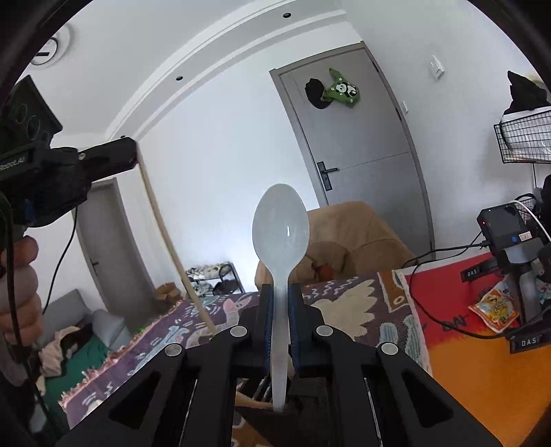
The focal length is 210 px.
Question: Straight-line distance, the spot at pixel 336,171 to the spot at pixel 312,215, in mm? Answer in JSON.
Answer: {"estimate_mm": 983}

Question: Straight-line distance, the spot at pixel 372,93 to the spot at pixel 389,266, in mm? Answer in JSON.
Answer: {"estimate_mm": 1481}

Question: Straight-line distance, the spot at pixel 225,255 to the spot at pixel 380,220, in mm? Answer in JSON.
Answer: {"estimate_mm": 1826}

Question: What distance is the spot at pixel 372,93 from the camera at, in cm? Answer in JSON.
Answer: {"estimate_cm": 125.8}

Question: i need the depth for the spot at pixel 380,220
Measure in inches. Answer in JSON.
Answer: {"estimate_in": 22.2}

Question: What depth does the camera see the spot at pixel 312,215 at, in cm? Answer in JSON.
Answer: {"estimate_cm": 74.3}

